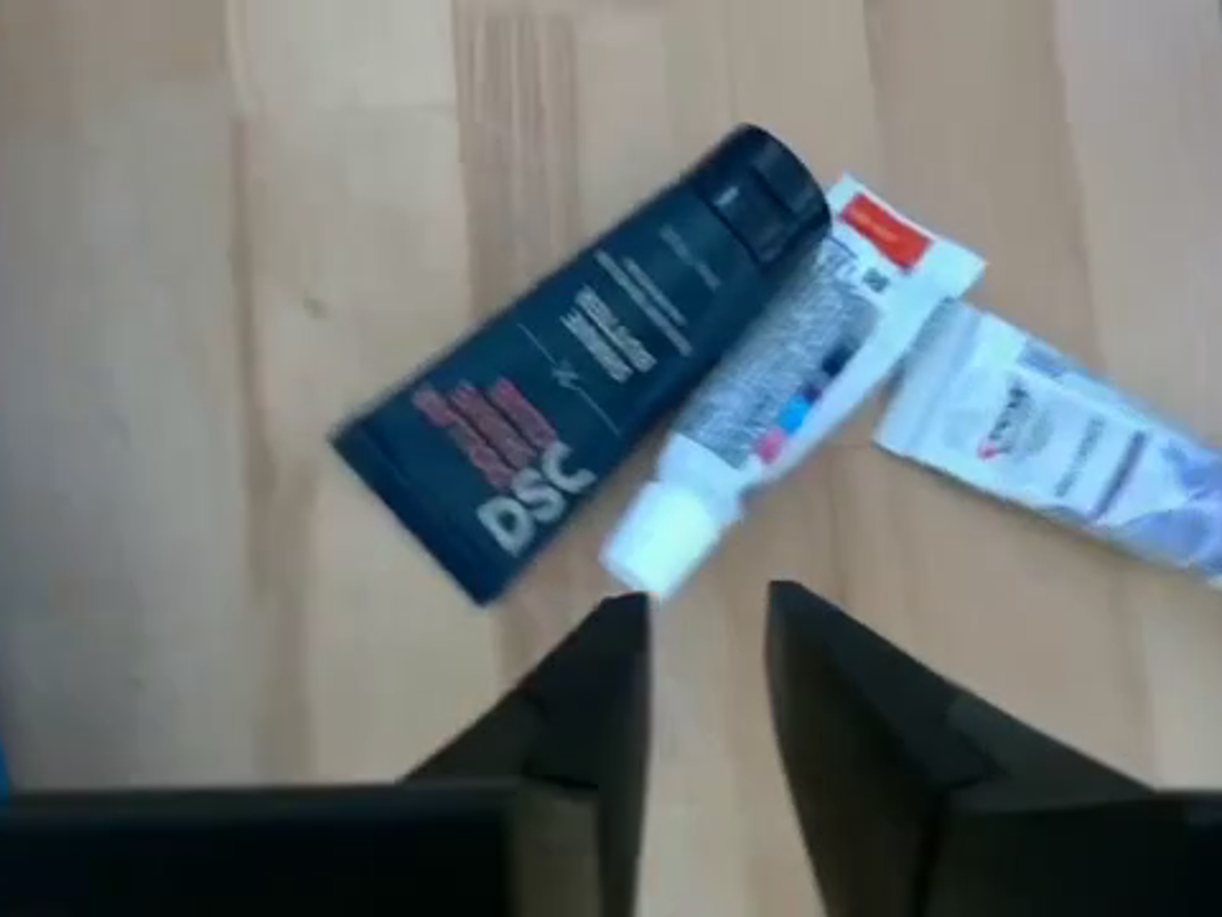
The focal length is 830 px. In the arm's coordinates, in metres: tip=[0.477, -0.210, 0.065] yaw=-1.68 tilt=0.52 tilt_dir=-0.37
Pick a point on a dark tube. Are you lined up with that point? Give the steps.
Dark tube: at (566, 370)
Going straight down, the gripper lands at: (633, 605)
Gap right in the picture ≈ -0.016 m
Gap up in the picture ≈ 0.045 m
Picture right, in the arm's axes = (cos(yaw), sin(yaw)) = (cos(-1.68), sin(-1.68)) = (-0.109, -0.994)
Picture up, in the arm's axes = (-sin(yaw), cos(yaw)) = (0.994, -0.109)
Move = gap right × picture right + gap up × picture up = -0.016 × (-0.109, -0.994) + 0.045 × (0.994, -0.109) = (0.046, 0.011) m
Target = tip + move = (0.477, -0.210) + (0.046, 0.011) = (0.523, -0.199) m
Distance to move = √(0.046² + 0.011²) = 0.047 m
Lined up (within 0.02 m)? 0.047 ≥ 0.02, so no
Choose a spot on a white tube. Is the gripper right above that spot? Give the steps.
White tube: at (785, 383)
Going straight down, the gripper lands at: (633, 605)
Gap right in the picture ≈ 0.026 m
Gap up in the picture ≈ 0.042 m
Picture right, in the arm's axes = (cos(yaw), sin(yaw)) = (cos(-1.68), sin(-1.68)) = (-0.109, -0.994)
Picture up, in the arm's axes = (-sin(yaw), cos(yaw)) = (0.994, -0.109)
Move = gap right × picture right + gap up × picture up = 0.026 × (-0.109, -0.994) + 0.042 × (0.994, -0.109) = (0.039, -0.030) m
Target = tip + move = (0.477, -0.210) + (0.039, -0.030) = (0.516, -0.240) m
Distance to move = √(0.039² + (-0.030)²) = 0.049 m
Lined up (within 0.02 m)? 0.049 ≥ 0.02, so no
